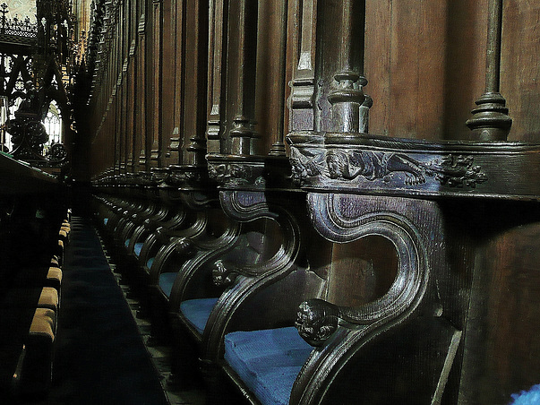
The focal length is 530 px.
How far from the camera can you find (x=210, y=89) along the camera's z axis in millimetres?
2529

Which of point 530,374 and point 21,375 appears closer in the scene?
point 530,374

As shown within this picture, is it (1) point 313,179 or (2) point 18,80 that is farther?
(2) point 18,80

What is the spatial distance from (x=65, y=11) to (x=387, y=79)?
11.5 m

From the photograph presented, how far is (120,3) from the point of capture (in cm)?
725

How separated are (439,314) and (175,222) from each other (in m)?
2.24

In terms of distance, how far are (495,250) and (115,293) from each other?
3.27 meters

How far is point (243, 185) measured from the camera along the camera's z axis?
1.85 m

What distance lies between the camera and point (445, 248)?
1026mm

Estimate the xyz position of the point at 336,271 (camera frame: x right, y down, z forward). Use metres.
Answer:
(0.21, 0.22, 1.65)

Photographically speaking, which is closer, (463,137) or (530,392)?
(530,392)

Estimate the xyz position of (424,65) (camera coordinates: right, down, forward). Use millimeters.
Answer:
(354, -312, 1206)

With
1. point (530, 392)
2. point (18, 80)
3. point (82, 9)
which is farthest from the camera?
point (82, 9)

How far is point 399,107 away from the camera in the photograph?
49.4 inches

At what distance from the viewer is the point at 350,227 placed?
1.03 meters

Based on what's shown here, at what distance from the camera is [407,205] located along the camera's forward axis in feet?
3.37

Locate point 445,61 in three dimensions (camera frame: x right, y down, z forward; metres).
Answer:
(0.39, -0.31, 1.17)

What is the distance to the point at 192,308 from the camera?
2081 millimetres

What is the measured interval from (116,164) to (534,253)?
23.2 feet

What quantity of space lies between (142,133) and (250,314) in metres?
3.42

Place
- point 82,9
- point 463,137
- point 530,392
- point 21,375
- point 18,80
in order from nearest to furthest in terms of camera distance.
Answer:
point 530,392 < point 463,137 < point 21,375 < point 18,80 < point 82,9

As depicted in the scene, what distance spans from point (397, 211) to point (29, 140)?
29.8 ft

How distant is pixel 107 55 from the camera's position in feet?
31.7
